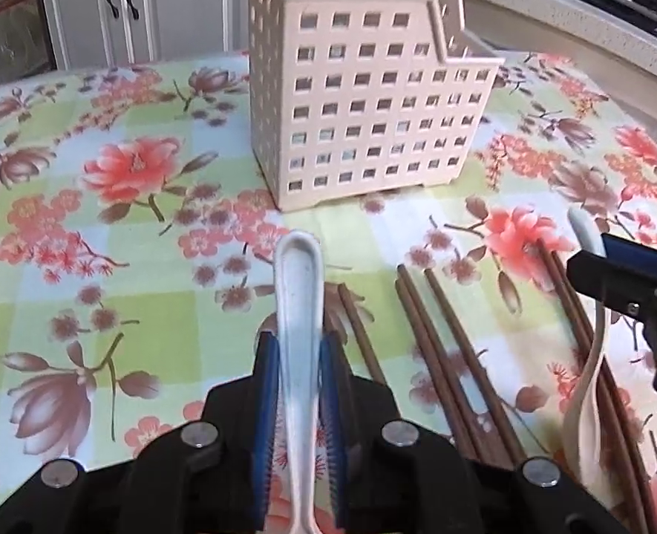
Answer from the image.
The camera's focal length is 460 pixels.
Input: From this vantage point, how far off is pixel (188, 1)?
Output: 0.766 m
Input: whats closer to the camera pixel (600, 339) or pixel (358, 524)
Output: pixel (358, 524)
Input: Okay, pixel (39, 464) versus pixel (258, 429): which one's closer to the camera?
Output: pixel (258, 429)
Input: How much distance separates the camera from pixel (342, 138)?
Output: 0.266 m
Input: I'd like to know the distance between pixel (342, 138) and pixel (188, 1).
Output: 0.727 m
